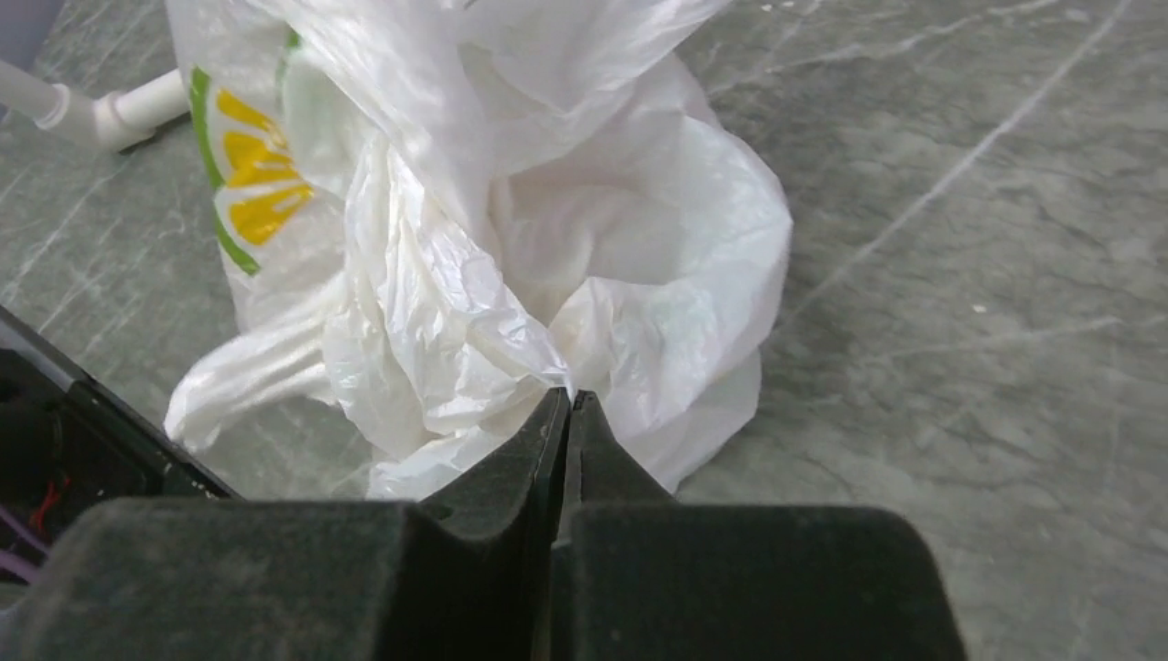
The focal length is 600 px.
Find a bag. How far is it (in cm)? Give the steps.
Position in the image: (594, 274)
Edges: (222, 249), (787, 249)
Size in the image = 787 - 222 = 565 px
Physical size ≈ 18.9 cm
Distance = focal length * physical size / size in the image = 600 * 18.9 / 565 = 20.1 cm
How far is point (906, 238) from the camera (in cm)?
26.0
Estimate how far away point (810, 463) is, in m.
0.255
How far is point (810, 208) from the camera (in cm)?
27.6
